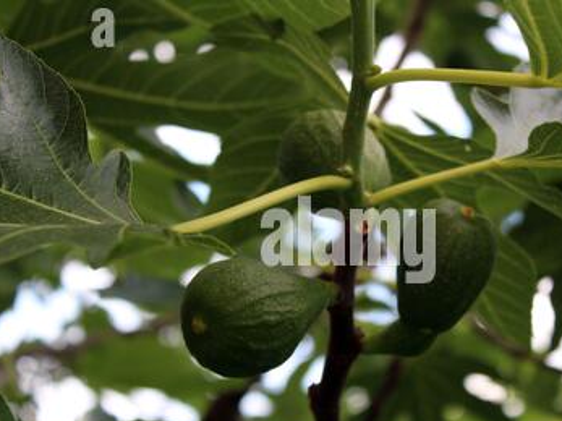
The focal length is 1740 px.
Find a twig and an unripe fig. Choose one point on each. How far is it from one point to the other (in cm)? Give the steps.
Twig: at (334, 369), depth ≈ 54.7 cm
Unripe fig: at (248, 316), depth ≈ 50.7 cm
Gap across the image ≈ 3.1 cm
Depth gap = 54.7 − 50.7 = 4.0 cm
Straight-line distance = √(gap across the image² + depth gap²) = √(3.1² + 4.0²) = 5.1 cm
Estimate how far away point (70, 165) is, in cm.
51.5
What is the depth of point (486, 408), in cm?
82.1
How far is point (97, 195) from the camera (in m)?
0.509
